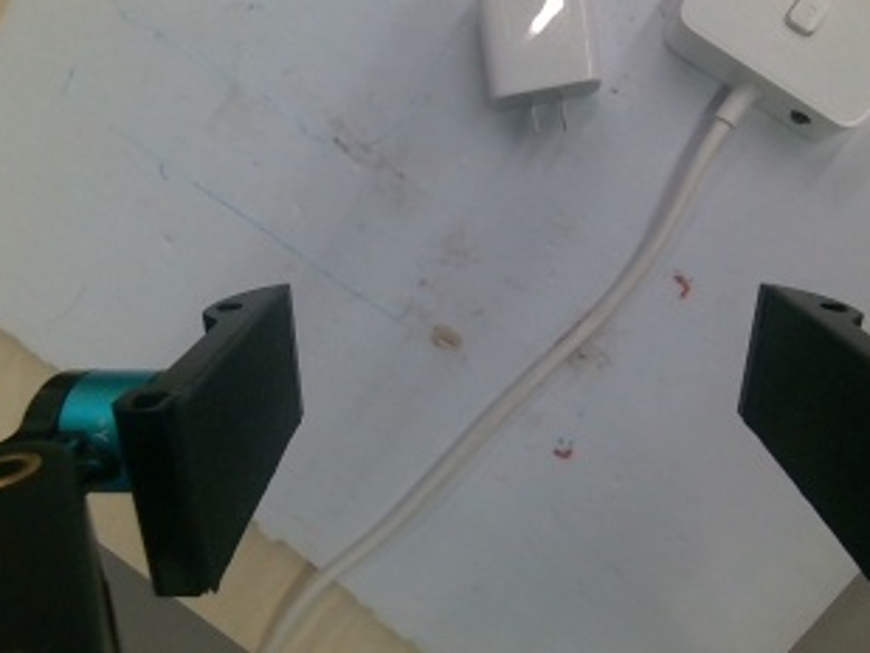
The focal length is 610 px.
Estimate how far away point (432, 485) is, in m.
0.304
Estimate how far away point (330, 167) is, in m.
0.295
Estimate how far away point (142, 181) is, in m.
0.310
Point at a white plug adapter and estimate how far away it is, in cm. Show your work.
Position in the image: (536, 9)
Opposite edges: (482, 46), (591, 33)
Apparent span = sqrt((591 - 482)^2 + (46 - 33)^2) = 110 px
Physical span ≈ 4.4 cm
Distance from the camera = focal length * physical span / apparent span = 610 * 4.4 / 110 = 24.4 cm
